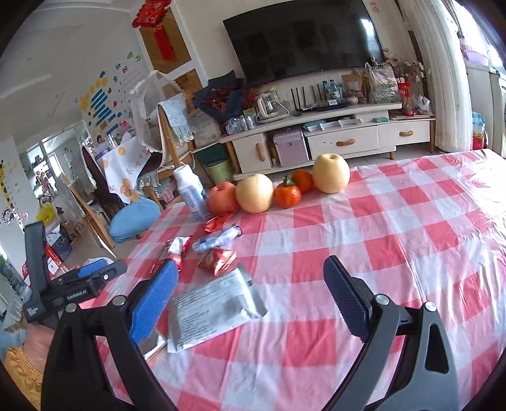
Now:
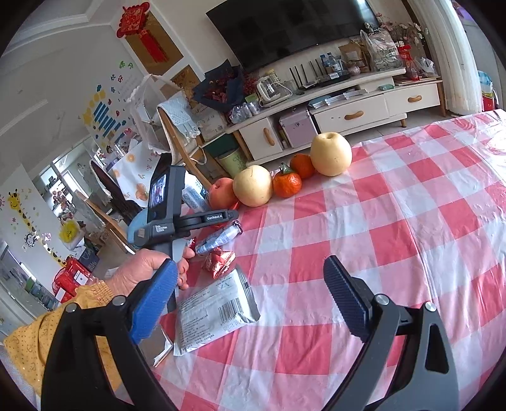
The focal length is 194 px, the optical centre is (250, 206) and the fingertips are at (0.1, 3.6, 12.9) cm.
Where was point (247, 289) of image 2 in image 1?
[251, 286]
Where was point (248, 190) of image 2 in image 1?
[252, 196]
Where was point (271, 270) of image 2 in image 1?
[273, 271]
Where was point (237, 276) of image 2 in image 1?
[240, 274]
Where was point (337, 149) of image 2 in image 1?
[338, 169]
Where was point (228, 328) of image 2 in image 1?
[232, 324]
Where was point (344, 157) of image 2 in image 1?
[343, 178]
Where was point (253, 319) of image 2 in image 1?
[259, 314]
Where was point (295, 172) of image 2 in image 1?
[296, 185]
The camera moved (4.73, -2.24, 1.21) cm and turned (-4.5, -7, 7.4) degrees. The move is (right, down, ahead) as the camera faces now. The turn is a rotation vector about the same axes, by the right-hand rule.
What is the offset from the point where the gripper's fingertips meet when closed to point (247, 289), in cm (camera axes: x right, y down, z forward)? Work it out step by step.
In image 1: (251, 286)
Lens distortion: small
Corrected for the turn = (251, 286) rotated by (4.5, 7, -7.4) degrees = (284, 267)
Shift in x = 284 − 247 = 37 px
Pixels from centre = 284 − 250 = 34 px
Depth = (focal length × move right − pixels from centre × move ahead) / shift = (194 × 4.73 − 34 × 1.21) / 37 = (917.62 − 41.14) / 37 = 876.48 / 37 = 23.7 cm
Right of the camera ≈ -0.3 cm
Down from the camera ≈ 10.8 cm
From the fingertips = (right, down, depth) − fingertips = (-0.3, 10.8, 23.7) − (0.1, 3.6, 12.9) = (-0.4, 7.2, 10.8) cm
Between the fingers? no
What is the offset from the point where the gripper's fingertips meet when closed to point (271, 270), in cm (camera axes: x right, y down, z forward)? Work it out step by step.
In image 1: (273, 271)
Lens distortion: small
Corrected for the turn = (273, 271) rotated by (4.5, 7, -7.4) degrees = (304, 251)
Shift in x = 304 − 271 = 33 px
Pixels from centre = 304 − 250 = 54 px
Depth = (focal length × move right − pixels from centre × move ahead) / shift = (194 × 4.73 − 54 × 1.21) / 33 = (917.62 − 65.34) / 33 = 852.28 / 33 = 25.8 cm
Right of the camera ≈ 3.0 cm
Down from the camera ≈ 8.9 cm
From the fingertips = (right, down, depth) − fingertips = (3.0, 8.9, 25.8) − (0.1, 3.6, 12.9) = (2.9, 5.3, 12.9) cm
Between the fingers? no
